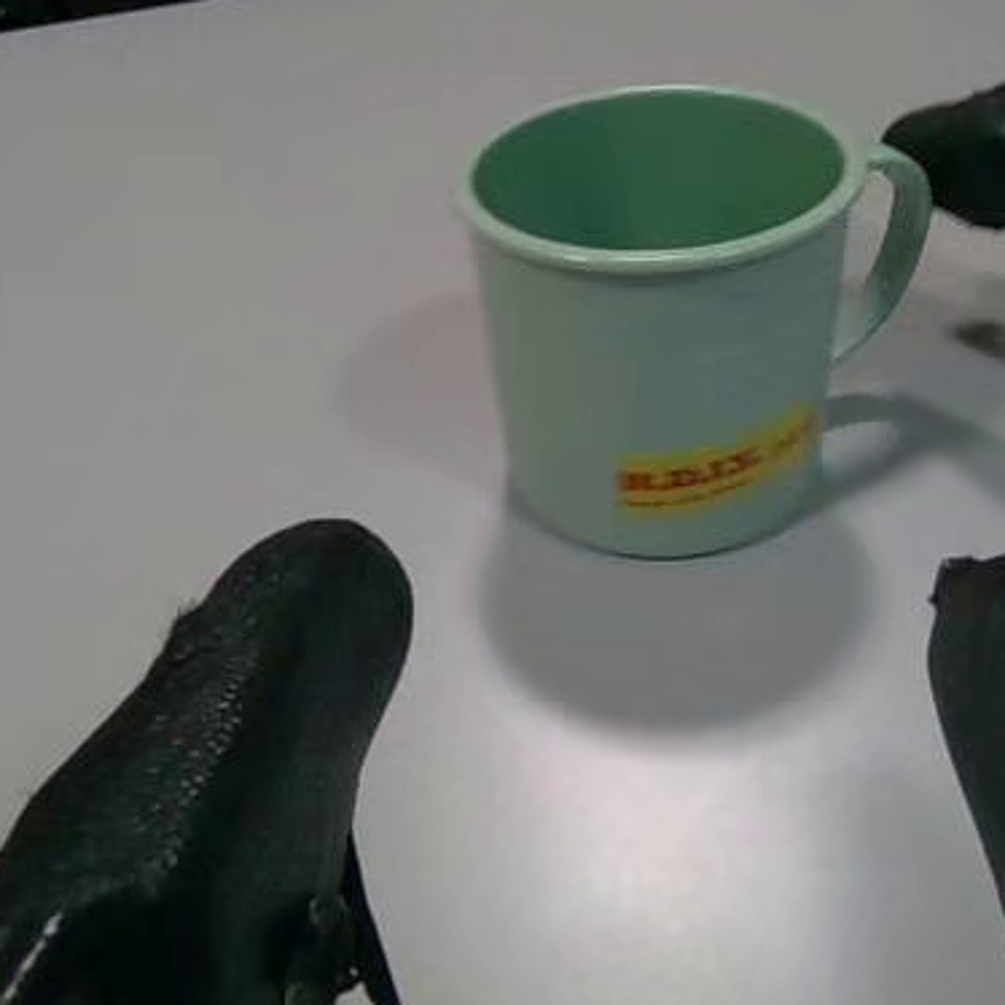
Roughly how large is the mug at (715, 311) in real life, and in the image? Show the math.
Real size ≈ 11.5 cm
Edges: (680, 86), (752, 542)
Size in the image = √((752 − 680)² + (542 − 86)²) = 462 px
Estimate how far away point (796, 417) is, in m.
0.255
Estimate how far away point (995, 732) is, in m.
0.091
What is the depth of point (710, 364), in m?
0.234
